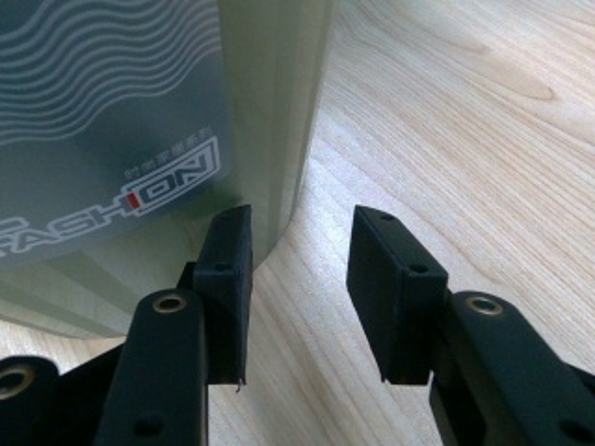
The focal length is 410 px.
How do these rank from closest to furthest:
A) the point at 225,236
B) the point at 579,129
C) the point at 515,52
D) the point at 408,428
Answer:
the point at 225,236 → the point at 408,428 → the point at 579,129 → the point at 515,52

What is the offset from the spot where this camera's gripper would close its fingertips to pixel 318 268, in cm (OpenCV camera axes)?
(0.9, 1.1, 4.5)

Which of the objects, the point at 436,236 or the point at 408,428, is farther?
the point at 436,236

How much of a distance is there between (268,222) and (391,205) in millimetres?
64

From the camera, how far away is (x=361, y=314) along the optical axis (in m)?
0.098

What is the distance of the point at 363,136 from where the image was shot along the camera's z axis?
19.0 cm

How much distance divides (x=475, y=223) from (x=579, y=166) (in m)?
0.057

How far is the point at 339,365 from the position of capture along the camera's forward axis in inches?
5.50

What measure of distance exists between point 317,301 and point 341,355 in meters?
0.021

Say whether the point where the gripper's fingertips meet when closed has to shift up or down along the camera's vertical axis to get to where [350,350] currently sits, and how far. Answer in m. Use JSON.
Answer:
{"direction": "down", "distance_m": 0.038}

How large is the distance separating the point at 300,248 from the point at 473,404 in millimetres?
101

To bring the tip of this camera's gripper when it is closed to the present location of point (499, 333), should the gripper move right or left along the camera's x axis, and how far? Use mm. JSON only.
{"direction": "right", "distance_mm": 32}

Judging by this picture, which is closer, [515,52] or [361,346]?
[361,346]

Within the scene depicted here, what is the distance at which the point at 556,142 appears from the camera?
0.621 feet

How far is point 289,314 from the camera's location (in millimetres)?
148

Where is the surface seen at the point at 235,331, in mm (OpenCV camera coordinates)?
(-12, 20, 74)

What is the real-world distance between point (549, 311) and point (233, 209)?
122 mm

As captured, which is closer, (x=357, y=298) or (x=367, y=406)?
(x=357, y=298)

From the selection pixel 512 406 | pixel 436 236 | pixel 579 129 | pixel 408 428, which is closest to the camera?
pixel 512 406

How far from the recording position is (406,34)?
22.6cm

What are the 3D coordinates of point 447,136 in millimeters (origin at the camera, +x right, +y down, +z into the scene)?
(68, -39, 191)

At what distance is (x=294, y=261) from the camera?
159 millimetres

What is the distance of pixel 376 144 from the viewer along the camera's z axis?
0.616 ft

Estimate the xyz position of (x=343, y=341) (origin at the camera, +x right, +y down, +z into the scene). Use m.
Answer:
(0.016, 0.042, 0.144)

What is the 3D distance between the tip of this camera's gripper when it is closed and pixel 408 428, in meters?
0.071

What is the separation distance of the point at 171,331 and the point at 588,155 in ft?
0.646

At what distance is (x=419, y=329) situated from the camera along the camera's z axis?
78 mm
